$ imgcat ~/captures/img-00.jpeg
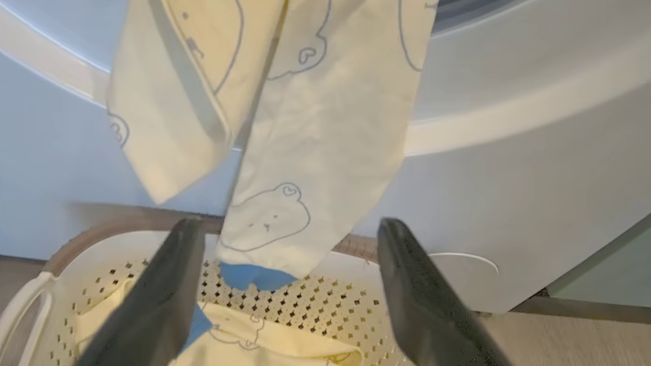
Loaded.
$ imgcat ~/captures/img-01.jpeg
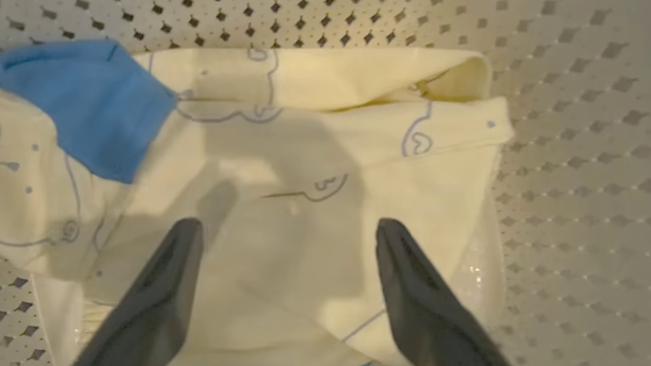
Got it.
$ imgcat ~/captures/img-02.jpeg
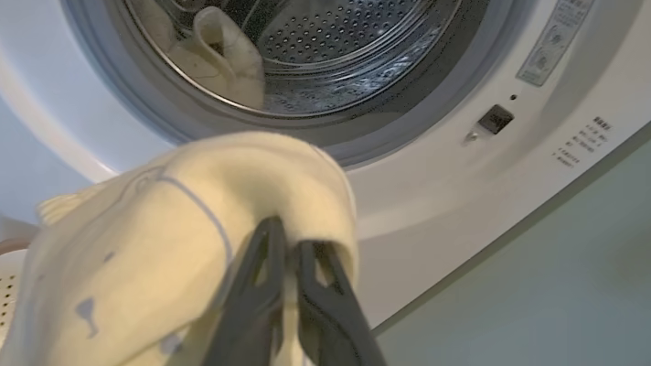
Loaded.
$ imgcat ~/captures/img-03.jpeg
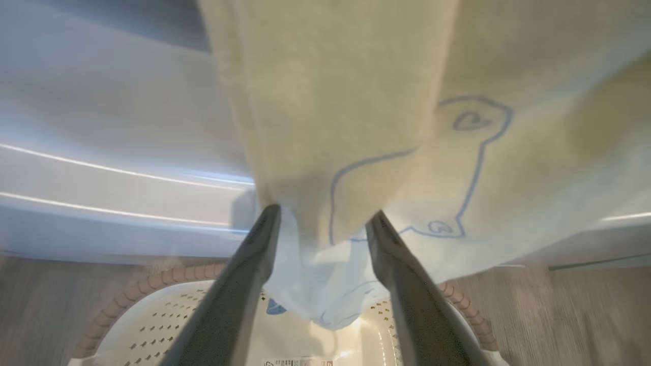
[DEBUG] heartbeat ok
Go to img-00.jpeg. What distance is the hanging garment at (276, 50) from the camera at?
22.2 cm
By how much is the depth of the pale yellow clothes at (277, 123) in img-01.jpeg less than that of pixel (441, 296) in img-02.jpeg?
31.4 cm
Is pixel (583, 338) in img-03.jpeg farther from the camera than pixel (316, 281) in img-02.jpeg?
yes
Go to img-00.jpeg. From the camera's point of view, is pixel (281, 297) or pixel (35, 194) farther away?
pixel (281, 297)
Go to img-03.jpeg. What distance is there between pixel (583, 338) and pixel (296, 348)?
46.7 cm
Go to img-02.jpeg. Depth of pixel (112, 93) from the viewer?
36.1 cm
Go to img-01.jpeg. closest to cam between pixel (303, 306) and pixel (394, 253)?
pixel (394, 253)
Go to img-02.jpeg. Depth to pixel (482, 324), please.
56.2 cm
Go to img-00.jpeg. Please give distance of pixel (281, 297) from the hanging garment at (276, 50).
24.9 cm
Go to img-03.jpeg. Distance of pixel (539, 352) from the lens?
34.2 cm
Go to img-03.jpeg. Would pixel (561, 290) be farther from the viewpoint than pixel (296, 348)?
yes
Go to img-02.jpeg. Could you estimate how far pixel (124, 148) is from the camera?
39.5 cm
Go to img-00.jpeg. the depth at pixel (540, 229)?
36.1 cm
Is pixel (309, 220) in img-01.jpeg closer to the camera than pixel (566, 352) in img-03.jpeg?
yes
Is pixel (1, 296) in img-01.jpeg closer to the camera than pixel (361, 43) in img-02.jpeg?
yes
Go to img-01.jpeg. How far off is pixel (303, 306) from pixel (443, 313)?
13.6 cm
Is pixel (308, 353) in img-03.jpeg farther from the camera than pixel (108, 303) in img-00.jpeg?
no
